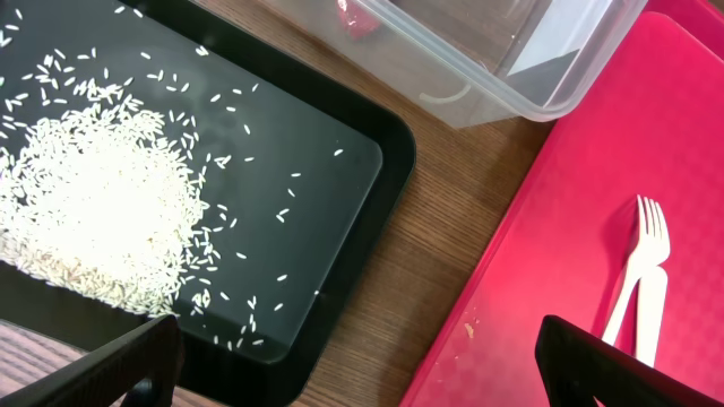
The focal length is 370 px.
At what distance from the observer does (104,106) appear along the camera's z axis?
0.218 meters

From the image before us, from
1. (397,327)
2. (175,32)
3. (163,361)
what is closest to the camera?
(163,361)

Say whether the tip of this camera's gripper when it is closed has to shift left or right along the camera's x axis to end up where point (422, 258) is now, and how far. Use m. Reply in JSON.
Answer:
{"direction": "right", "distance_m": 0.043}

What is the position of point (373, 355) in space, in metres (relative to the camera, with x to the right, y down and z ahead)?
(0.008, 0.105, 0.256)

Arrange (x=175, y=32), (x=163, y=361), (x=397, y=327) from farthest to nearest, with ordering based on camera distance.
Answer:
(x=397, y=327)
(x=175, y=32)
(x=163, y=361)

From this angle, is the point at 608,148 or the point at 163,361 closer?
the point at 163,361

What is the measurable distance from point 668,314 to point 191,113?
15.24 inches

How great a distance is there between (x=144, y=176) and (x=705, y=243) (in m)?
0.422

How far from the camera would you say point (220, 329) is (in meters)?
0.234

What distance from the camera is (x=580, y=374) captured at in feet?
0.253

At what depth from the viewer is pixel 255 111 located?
232 mm

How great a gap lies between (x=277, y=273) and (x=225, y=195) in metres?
0.060

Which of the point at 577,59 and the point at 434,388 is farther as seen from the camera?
the point at 434,388

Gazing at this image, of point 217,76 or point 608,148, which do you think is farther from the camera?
point 608,148

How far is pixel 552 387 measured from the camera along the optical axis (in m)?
0.088

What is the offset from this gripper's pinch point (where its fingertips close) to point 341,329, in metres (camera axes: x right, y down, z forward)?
(-0.014, 0.052, 0.156)

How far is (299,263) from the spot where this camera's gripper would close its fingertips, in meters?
0.152

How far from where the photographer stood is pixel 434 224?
26.0 cm

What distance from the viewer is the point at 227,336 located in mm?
235

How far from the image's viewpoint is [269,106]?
0.767 feet

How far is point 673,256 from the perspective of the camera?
0.292m

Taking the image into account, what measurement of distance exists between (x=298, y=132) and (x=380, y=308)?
0.131 m

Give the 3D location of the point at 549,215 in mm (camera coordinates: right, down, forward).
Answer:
(138, 8, 271)

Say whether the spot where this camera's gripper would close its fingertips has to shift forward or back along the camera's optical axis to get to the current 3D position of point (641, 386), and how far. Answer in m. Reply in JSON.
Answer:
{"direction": "back", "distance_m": 0.034}

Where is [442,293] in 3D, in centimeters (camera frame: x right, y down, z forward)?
(5.7, 6.4, 26.3)

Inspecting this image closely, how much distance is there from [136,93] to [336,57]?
12.6cm

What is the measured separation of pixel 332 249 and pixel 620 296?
0.752 ft
